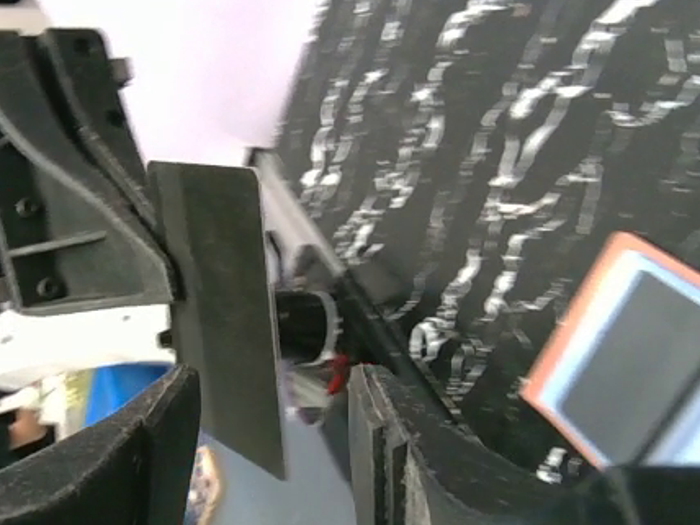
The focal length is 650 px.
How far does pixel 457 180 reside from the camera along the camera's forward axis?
0.455 m

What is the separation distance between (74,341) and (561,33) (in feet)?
1.333

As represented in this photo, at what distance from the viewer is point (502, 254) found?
1.334 feet

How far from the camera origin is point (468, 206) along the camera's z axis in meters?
0.441

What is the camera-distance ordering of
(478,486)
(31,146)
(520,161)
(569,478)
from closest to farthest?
(478,486) < (31,146) < (569,478) < (520,161)

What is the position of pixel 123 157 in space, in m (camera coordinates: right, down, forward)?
(-0.076, -0.035, 0.212)

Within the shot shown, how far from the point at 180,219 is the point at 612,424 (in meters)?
0.236

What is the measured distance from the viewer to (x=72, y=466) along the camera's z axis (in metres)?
0.077

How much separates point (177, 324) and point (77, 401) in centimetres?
103.1

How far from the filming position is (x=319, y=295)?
0.551 m

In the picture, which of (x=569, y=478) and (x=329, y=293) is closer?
(x=569, y=478)

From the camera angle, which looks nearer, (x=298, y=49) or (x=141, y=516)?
(x=141, y=516)

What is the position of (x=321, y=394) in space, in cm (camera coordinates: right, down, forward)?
(-2.6, 11.9, 57.4)

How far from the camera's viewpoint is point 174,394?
0.118m

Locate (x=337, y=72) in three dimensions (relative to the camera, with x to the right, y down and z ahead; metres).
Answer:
(-0.013, -0.182, 0.633)

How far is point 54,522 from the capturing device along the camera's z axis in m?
0.061

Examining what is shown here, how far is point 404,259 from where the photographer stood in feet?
1.624

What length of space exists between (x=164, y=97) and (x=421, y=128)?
340 millimetres

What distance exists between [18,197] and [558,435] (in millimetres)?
288

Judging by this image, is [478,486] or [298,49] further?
[298,49]

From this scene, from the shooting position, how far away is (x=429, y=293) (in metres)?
0.463

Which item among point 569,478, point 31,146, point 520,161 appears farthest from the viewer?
point 520,161

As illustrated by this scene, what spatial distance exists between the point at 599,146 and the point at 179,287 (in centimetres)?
26.0
